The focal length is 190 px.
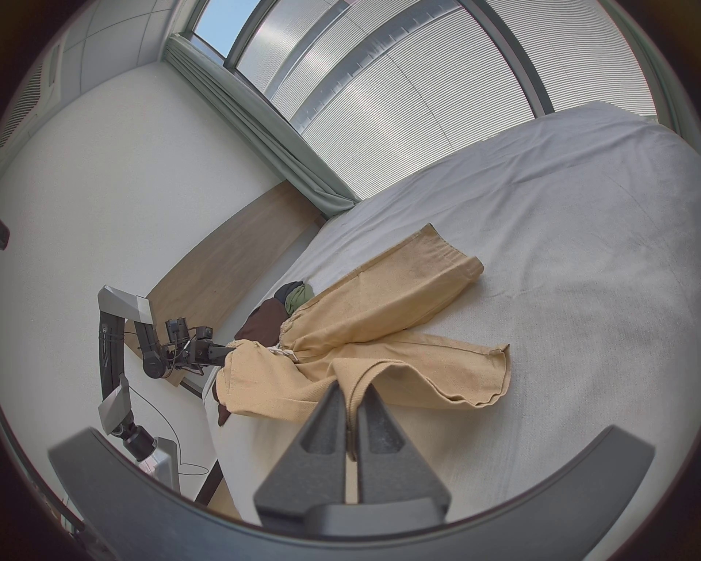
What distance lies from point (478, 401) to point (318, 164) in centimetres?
141.6

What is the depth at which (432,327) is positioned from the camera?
23.5cm

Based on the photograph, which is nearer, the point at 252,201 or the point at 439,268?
the point at 439,268

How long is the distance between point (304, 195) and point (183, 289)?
38.75 inches

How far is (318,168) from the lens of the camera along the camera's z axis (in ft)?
3.90

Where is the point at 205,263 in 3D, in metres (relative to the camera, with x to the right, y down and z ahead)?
(-0.787, -0.094, 0.880)

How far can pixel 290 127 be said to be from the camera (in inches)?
39.98

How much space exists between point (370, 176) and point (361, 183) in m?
0.09

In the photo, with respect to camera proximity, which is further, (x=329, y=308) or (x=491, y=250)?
(x=329, y=308)

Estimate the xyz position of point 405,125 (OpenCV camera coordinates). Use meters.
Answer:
(0.331, -0.912, 0.897)

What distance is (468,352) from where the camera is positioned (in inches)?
7.07

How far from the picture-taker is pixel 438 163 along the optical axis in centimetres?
81.6

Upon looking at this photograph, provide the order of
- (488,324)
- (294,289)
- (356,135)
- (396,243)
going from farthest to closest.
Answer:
(356,135) → (294,289) → (396,243) → (488,324)

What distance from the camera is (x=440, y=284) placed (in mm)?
238

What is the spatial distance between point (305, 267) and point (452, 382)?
2.624 feet

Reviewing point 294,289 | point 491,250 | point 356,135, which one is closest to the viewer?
point 491,250

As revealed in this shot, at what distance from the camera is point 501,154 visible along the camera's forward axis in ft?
1.46

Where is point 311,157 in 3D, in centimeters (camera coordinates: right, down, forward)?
(-25.5, -84.1, 113.8)

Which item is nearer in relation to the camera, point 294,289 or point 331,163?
point 294,289

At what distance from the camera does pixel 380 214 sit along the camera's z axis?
2.460 ft

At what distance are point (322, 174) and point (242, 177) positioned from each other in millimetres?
571

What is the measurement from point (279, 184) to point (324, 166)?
385mm

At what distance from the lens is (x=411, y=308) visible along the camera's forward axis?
25.0 centimetres
